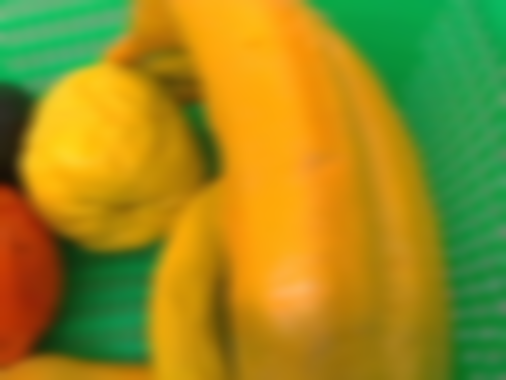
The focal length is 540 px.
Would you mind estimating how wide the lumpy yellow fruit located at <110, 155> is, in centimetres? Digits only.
6.5

